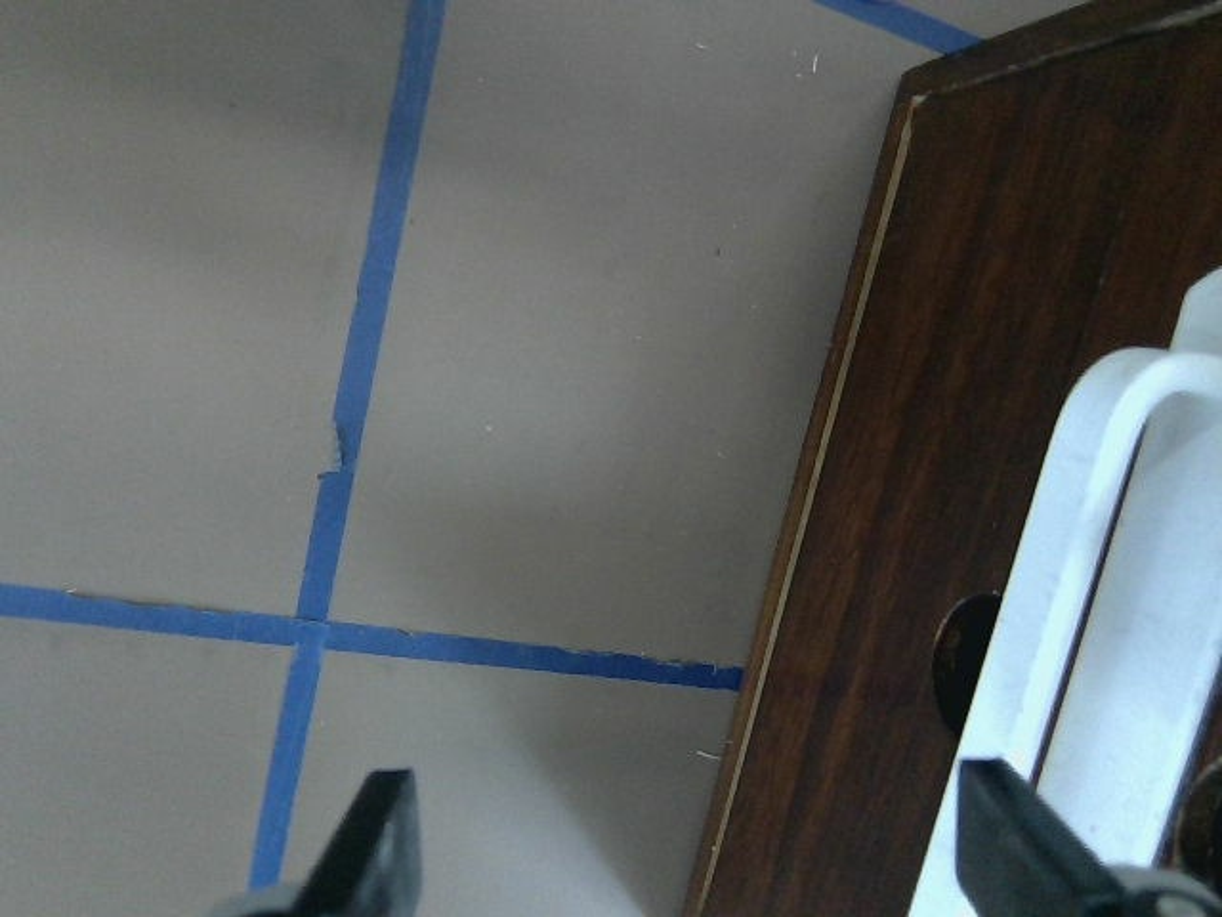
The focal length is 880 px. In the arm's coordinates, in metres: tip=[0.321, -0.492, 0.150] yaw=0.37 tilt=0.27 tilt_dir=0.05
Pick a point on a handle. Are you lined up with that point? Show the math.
Handle: at (1047, 593)
Where the gripper would land: (535, 553)
Gap right in the picture ~ 0.069 m
Gap up in the picture ~ 0.031 m, ignoring height (the point only appears below the landing spot because of the viewpoint)
Picture right, in the arm's axes = (cos(yaw), sin(yaw)) = (cos(0.37), sin(0.37)) = (0.932, 0.362)
Picture up, in the arm's axes = (-sin(yaw), cos(yaw)) = (-0.362, 0.932)
Move = gap right * picture right + gap up * picture up = 0.069 * (0.932, 0.362) + 0.031 * (-0.362, 0.932) = (0.053, 0.054) m
Target = tip + move = (0.321, -0.492) + (0.053, 0.054) = (0.374, -0.438) m
Distance to move = sqrt(0.053**2 + 0.054**2) = 0.076 m
Lined up (within 0.02 m)? 0.076 >= 0.02, so no
